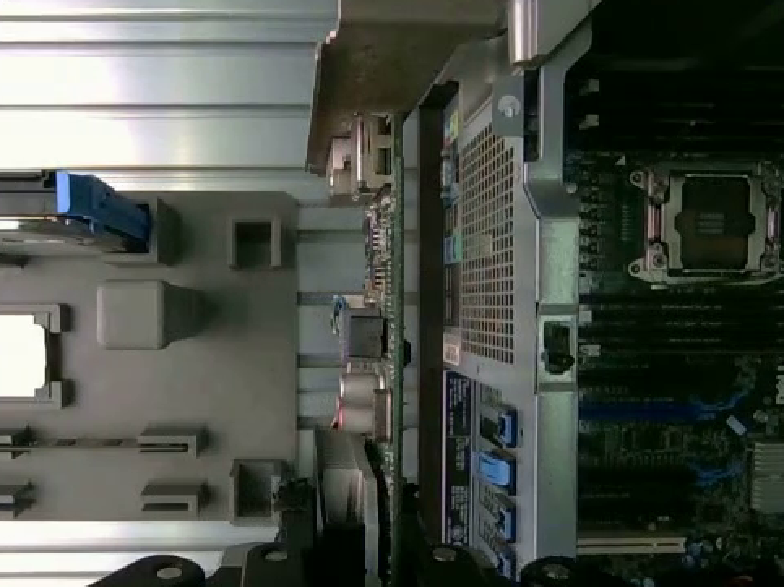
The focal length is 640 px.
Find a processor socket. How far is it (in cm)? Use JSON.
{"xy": [711, 211], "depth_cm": 39.1}
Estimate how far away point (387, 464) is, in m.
0.132
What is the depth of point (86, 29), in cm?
40.2
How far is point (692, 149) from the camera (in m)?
0.390
